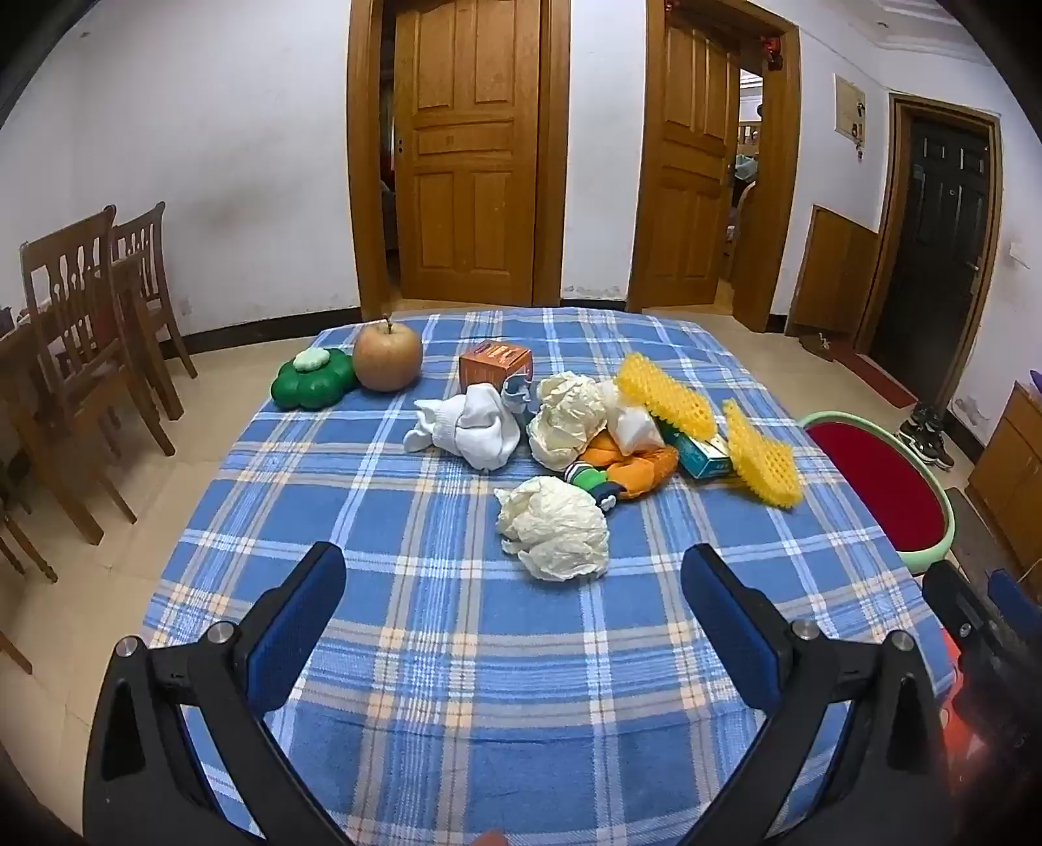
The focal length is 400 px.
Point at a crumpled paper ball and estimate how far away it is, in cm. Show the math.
Pixel: (554, 528)
Endpoints: (542, 476), (563, 581)
Apparent size = √((563 - 542)² + (581 - 476)²) = 107 px
Actual size ≈ 5.8 cm
Distance from the camera = focal length · actual size / apparent size = 400 · 5.8 / 107 = 21.7 cm
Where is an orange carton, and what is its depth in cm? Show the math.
Pixel: (494, 364)
Endpoints: (458, 365), (533, 365)
Apparent size = 533 - 458 = 75 px
Actual size ≈ 6.5 cm
Distance from the camera = focal length · actual size / apparent size = 400 · 6.5 / 75 = 34.7 cm
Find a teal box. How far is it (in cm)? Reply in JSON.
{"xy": [704, 455], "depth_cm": 25.9}
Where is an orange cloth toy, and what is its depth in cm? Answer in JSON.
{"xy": [635, 469], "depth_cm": 25.5}
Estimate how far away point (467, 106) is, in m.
1.53
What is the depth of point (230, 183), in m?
1.28
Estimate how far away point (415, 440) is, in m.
0.29
